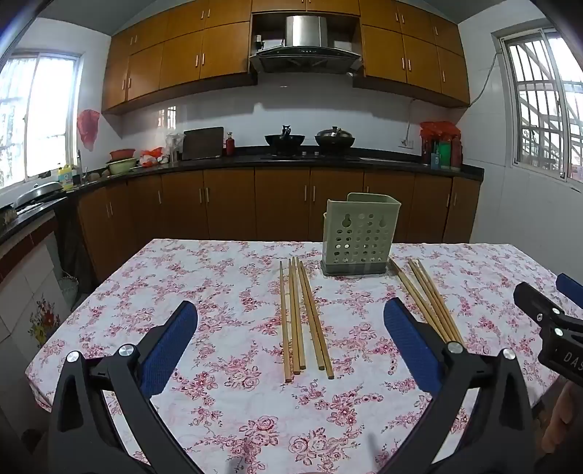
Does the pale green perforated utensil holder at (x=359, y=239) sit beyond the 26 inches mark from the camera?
No
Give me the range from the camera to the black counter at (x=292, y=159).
Estimated at 1.467 metres.
